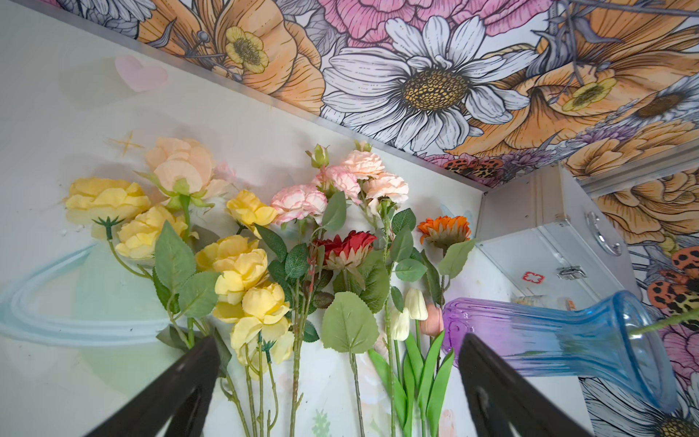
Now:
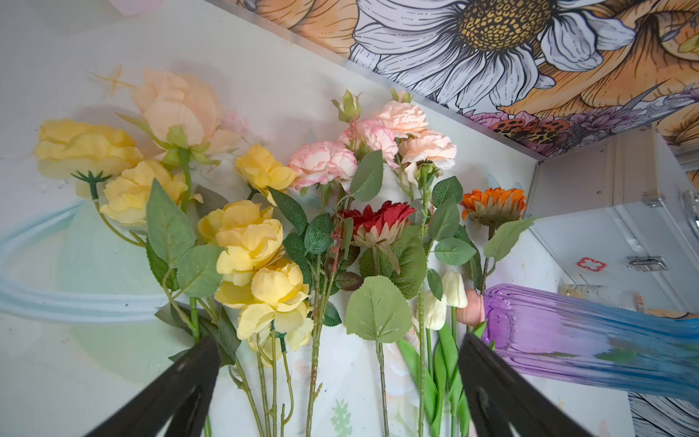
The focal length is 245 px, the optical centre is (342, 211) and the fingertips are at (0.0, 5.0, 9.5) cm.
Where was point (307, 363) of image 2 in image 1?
[289, 376]
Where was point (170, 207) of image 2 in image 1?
[177, 242]
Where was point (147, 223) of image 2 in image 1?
[155, 256]
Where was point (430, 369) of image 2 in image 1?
[400, 378]
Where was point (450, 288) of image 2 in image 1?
[412, 303]
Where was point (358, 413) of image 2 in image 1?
[337, 422]
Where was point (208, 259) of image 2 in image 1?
[206, 283]
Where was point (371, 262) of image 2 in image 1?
[342, 283]
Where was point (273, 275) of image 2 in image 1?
[260, 292]
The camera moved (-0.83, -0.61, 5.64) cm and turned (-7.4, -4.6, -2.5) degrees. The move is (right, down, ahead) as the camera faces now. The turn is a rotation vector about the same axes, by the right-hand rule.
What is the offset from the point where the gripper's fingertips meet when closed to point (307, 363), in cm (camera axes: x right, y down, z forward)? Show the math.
In image 1: (289, 376)
Lens distortion: small
Without the rotation = (289, 376) rotated by (7.4, 4.6, 2.5) degrees = (306, 330)
Shift in y = 330 − 363 = -33 px
Pixels from centre = 330 − 211 = 119 px
Depth = (focal length × move down − pixels from centre × move ahead) / shift = (245 × (-0.61) − 119 × 5.64) / (-33) = (-149.45 − 671.16) / (-33) = -820.61 / (-33) = 24.9 cm
Right of the camera ≈ -3.5 cm
Down from the camera ≈ 14.5 cm
Offset = (right, down, depth) − fingertips = (-3.5, 14.5, 24.9) − (0.0, 5.0, 9.5) = (-3.5, 9.5, 15.4) cm
Between the fingers? no
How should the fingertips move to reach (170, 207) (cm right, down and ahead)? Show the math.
In image 1: (177, 242)
Lens distortion: small
Without the rotation = (177, 242) rotated by (7.4, 4.6, 2.5) degrees = (205, 203)
Shift in x = 205 − 170 = 35 px
Pixels from centre = 205 − 342 = -137 px
Depth = (focal length × move right − pixels from centre × move ahead) / shift = (245 × (-0.83) − (-137) × 5.64) / 35 = (-203.35 − (-772.68)) / 35 = 569.33 / 35 = 16.3 cm
Right of the camera = (x − centre x) × depth / focal length = (170 − 342) × 16.3 / 245 = -11.4 cm
Down from the camera = (y − centre y) × depth / focal length = (207 − 211) × 16.3 / 245 = -0.3 cm
Offset = (right, down, depth) − fingertips = (-11.4, -0.3, 16.3) − (0.0, 5.0, 9.5) = (-11.4, -5.3, 6.8) cm
Between the fingers? no
